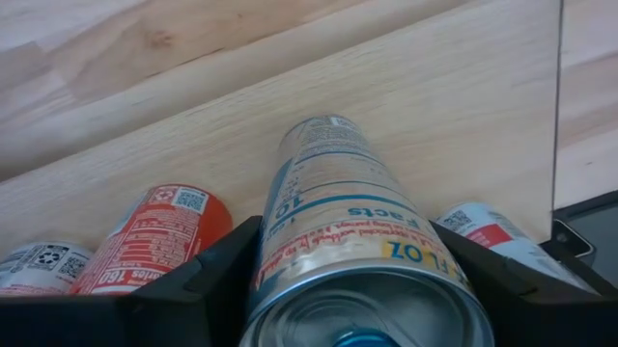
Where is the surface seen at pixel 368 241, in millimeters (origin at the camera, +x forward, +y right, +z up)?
(65, 12, -13)

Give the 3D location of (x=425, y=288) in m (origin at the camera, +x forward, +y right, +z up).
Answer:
(0.068, 0.025, -0.024)

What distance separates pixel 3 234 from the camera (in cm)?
19.4

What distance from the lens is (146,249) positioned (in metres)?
0.133

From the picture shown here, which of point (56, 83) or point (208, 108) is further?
point (56, 83)

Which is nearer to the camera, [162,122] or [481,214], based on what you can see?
[162,122]

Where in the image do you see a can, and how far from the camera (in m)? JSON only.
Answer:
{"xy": [352, 260], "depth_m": 0.061}

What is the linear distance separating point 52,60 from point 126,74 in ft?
0.139

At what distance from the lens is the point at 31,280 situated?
0.166m

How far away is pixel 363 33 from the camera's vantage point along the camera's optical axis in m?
0.207

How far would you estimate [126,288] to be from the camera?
116mm

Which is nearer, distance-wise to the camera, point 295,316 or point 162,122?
point 295,316

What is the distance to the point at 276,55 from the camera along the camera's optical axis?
0.207 metres

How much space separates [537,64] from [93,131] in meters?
0.290

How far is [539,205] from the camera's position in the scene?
0.234 meters

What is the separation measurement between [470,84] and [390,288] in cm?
16.1

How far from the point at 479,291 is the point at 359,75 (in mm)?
133

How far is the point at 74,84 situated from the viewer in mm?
201
